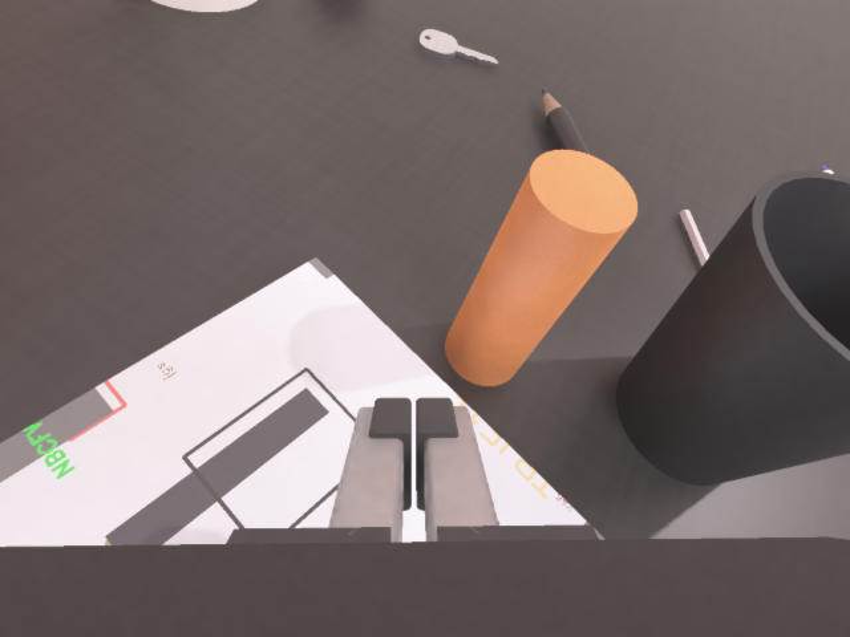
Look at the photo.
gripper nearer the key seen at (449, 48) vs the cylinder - The cylinder
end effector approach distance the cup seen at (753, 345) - 28mm
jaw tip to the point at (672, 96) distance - 336mm
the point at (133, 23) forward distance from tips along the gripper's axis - 196mm
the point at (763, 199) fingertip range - 116mm
